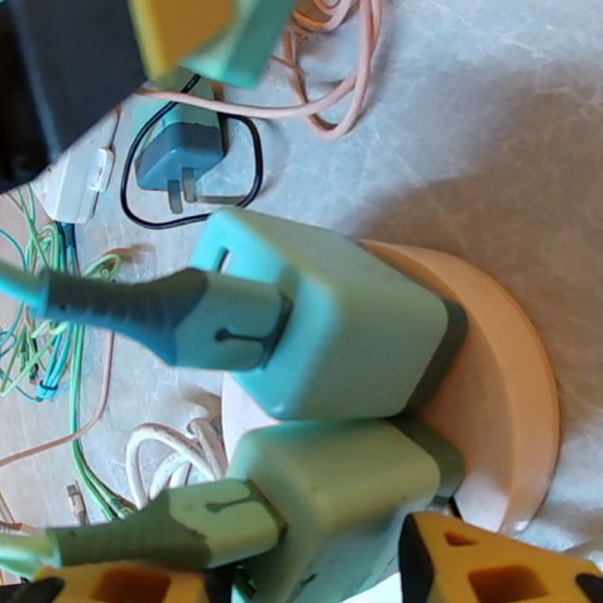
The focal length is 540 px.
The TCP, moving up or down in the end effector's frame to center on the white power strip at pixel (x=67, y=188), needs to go 0.021 m down.
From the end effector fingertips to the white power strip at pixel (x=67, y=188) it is 0.285 m.
